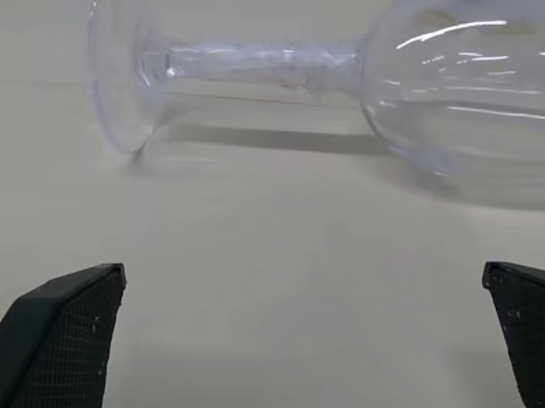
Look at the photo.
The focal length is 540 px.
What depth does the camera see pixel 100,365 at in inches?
Roughly 3.3 in.
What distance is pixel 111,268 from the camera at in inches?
Roughly 3.7 in.
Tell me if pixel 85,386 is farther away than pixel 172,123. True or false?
False.
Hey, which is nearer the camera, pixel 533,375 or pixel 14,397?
Pixel 14,397.
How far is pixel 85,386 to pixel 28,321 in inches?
Roughly 0.6 in.
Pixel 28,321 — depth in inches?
Roughly 2.7 in.
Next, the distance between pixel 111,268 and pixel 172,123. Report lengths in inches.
Roughly 5.8 in.
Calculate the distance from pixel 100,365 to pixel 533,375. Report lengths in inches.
Roughly 2.7 in.
